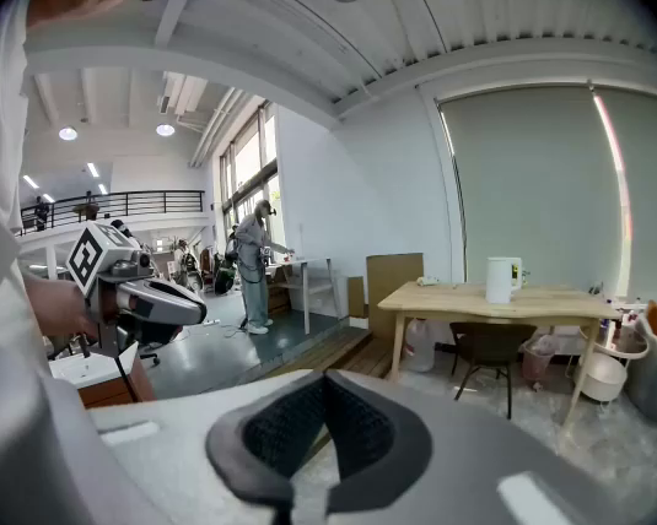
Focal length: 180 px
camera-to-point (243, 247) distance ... 2.01 m.
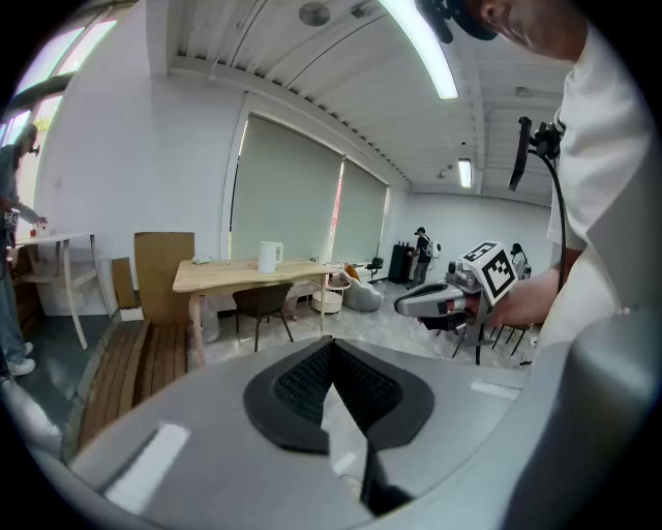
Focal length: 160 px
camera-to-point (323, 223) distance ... 2.63 m.
